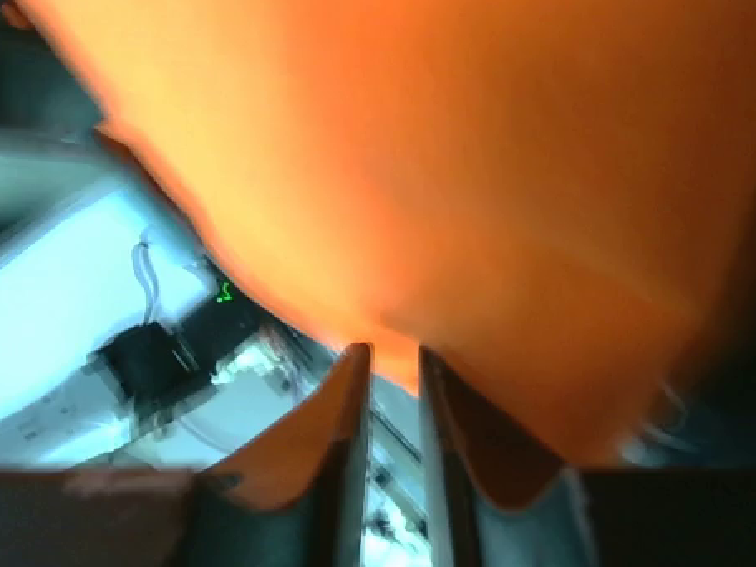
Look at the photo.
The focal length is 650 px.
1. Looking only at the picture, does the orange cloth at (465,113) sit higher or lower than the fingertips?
Higher
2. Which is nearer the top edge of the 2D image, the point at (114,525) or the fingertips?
The fingertips
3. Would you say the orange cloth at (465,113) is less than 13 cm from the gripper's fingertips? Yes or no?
Yes
